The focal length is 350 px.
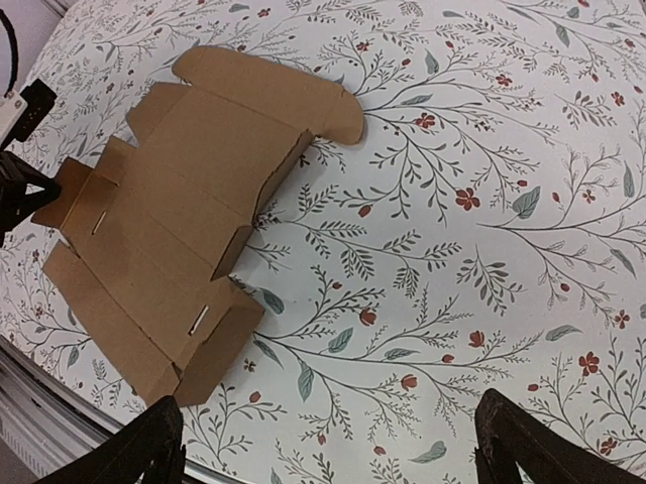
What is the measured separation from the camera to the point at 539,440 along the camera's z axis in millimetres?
62

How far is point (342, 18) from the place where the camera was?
0.316 m

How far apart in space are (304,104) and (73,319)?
335 mm

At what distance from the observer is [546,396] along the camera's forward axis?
19.9cm

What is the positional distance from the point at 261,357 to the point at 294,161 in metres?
0.160

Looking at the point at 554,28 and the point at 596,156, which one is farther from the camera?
the point at 554,28

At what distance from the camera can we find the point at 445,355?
0.737 ft

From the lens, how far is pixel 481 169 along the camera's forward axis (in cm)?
24.9

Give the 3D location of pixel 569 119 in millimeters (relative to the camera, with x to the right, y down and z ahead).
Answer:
(218, -107, 240)

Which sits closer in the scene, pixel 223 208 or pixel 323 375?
pixel 323 375

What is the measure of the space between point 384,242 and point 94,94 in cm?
45.4

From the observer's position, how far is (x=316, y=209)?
0.271 m

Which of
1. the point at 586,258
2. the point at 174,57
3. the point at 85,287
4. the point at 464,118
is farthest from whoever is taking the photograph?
the point at 174,57

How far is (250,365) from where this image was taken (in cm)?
25.3

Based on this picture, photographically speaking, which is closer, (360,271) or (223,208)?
(360,271)

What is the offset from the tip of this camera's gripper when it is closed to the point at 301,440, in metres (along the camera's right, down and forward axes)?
(-0.019, 0.100, 0.138)

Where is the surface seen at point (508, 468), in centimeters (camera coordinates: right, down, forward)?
(5.4, 6.7, 7.5)

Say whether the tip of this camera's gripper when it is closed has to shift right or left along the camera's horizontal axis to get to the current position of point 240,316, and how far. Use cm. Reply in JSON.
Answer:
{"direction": "left", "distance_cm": 6.3}

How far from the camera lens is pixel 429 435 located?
0.213 m

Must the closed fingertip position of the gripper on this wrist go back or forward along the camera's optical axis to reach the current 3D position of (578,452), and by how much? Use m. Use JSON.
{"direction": "back", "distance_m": 0.040}

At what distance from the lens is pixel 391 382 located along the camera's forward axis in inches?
9.00

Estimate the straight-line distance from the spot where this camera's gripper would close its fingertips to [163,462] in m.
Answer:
0.050

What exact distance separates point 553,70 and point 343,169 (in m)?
0.232

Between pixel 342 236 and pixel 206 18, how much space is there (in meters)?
0.349

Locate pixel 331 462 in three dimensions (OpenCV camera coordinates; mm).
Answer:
(5, 168, 222)

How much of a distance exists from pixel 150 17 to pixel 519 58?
1.658ft

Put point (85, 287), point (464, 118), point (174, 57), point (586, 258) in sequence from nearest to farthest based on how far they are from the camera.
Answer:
point (586, 258) → point (464, 118) → point (85, 287) → point (174, 57)
